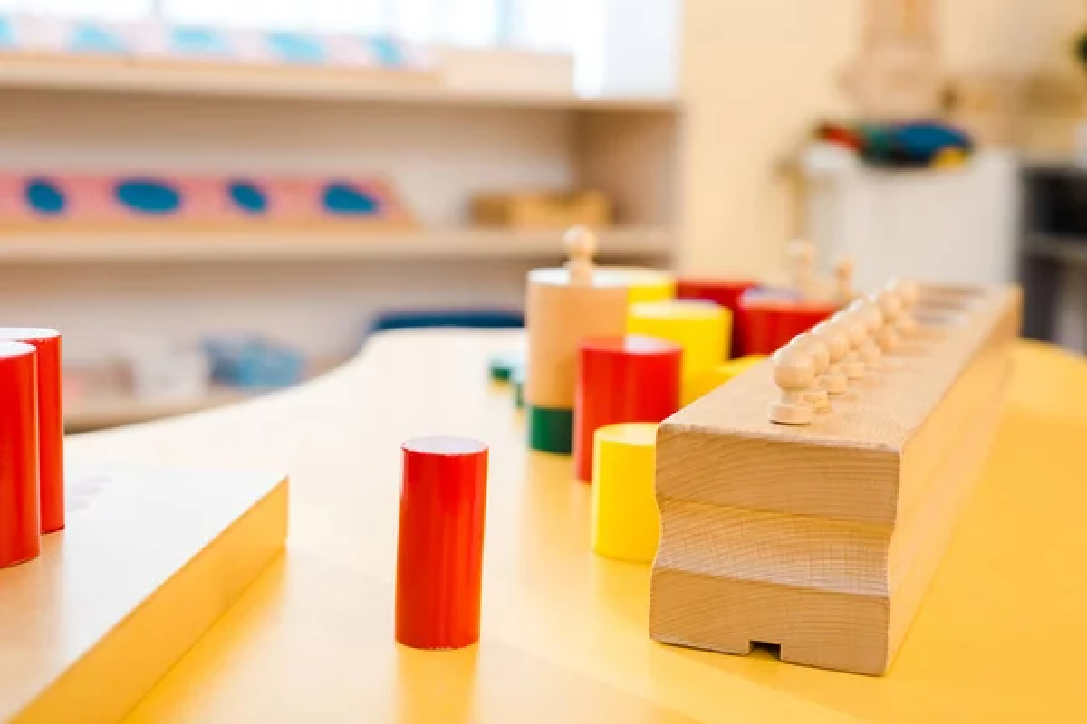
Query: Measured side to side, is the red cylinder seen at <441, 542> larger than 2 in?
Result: Nope
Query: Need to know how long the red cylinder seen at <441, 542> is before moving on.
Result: Approx. 2.3 in
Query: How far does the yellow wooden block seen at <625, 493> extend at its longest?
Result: Approx. 1.7 in
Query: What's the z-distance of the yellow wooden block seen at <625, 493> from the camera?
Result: Approx. 25.4 in
